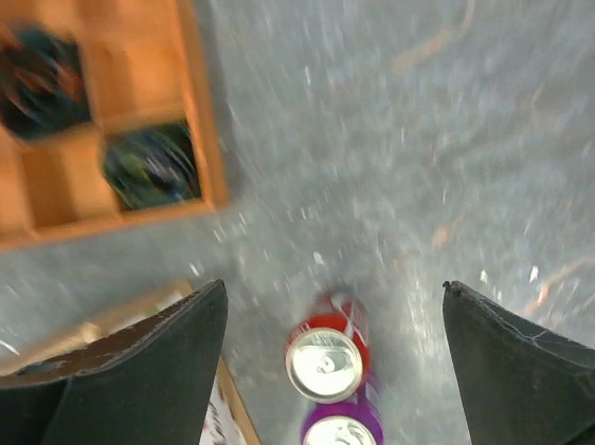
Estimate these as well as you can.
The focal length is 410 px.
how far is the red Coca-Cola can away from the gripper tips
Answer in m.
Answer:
~0.156 meters
